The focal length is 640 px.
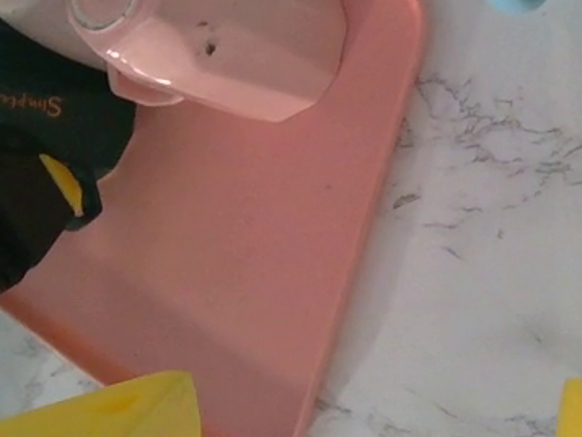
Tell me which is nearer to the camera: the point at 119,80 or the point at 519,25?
the point at 519,25

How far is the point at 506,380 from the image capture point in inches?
10.68

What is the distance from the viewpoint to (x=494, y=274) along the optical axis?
275mm

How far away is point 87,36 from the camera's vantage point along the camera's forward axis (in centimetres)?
26.1

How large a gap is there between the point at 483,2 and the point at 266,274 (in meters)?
0.175

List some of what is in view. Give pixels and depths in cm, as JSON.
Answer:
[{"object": "pink tray", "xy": [263, 302], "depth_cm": 34.6}, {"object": "dark mug", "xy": [8, 100], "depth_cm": 35.4}]

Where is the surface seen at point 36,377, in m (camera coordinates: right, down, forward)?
(-0.167, 0.104, 0.461)

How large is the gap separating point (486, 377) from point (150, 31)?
0.199 metres

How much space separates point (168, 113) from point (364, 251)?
0.512 feet

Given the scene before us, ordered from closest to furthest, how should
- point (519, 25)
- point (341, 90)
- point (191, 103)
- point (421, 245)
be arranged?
point (519, 25), point (421, 245), point (341, 90), point (191, 103)

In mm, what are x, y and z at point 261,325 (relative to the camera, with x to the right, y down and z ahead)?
(-14, 55, 346)

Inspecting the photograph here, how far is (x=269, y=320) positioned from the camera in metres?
0.343

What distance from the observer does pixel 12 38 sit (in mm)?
364

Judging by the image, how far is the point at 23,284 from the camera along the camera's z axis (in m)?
0.468

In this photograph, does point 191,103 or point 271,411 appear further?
point 191,103

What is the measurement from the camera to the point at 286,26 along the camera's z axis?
0.285 meters

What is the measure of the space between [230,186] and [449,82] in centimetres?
13.7

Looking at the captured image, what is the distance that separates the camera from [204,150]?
375mm
